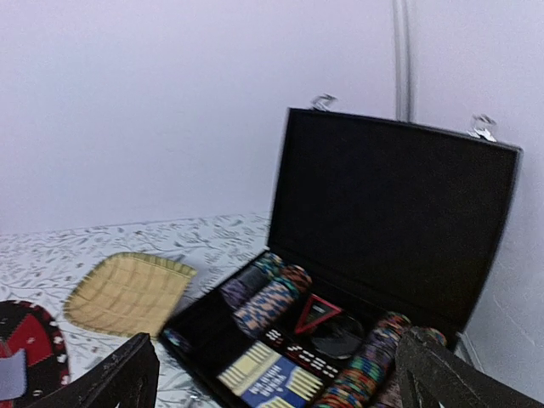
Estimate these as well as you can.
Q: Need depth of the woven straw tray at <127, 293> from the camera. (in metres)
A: Close to 0.397 m.
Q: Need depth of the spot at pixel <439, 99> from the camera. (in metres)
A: Close to 0.362 m.
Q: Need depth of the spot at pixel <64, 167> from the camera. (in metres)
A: Close to 0.537 m.
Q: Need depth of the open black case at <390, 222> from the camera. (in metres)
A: Close to 0.308 m.
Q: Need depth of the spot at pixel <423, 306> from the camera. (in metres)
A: Close to 0.282 m.
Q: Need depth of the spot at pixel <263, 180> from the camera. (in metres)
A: Close to 0.552 m.
